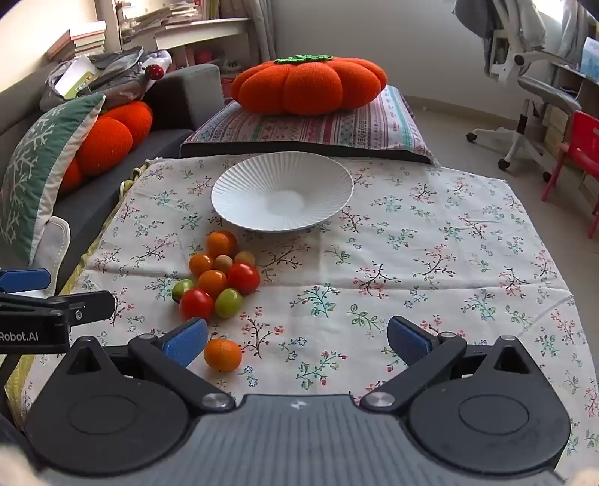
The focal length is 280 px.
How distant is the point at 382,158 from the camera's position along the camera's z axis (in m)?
0.51

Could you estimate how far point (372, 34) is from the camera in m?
1.46

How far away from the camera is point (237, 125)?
0.57 m

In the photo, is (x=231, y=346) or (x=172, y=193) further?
(x=172, y=193)

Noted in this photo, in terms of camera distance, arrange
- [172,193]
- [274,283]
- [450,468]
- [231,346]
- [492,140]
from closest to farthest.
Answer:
[450,468], [231,346], [274,283], [172,193], [492,140]

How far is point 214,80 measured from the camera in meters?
0.72

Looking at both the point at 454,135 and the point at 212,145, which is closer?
the point at 212,145

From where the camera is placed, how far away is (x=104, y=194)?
476 millimetres

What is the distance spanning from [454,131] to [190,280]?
1809 mm

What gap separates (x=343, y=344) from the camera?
0.889ft

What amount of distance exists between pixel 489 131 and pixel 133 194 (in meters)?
1.78

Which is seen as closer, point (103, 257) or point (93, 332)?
point (93, 332)

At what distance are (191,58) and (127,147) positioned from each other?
4.686ft

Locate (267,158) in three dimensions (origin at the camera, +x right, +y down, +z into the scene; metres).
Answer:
(-0.054, -0.171, 0.477)

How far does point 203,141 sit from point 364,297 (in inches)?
19.18

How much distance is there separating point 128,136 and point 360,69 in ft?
1.76

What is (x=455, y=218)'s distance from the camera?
0.40m

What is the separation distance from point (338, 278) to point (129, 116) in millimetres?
614

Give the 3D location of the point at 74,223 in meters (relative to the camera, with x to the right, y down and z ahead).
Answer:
(-0.444, -0.060, 0.422)

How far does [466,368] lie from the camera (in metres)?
0.07

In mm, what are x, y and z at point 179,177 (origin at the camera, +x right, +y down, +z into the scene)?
(-237, -154, 513)

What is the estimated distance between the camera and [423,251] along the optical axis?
1.159 feet

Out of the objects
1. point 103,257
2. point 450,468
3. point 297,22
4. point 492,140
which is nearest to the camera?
point 450,468
